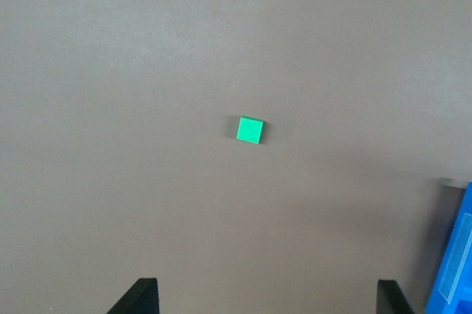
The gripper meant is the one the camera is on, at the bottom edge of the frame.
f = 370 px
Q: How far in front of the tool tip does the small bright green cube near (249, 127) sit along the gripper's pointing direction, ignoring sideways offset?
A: Approximately 417 millimetres.
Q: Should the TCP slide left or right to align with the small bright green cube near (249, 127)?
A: Left!
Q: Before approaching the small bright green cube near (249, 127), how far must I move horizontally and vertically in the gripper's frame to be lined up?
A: Left: 55 millimetres; up: 80 millimetres.
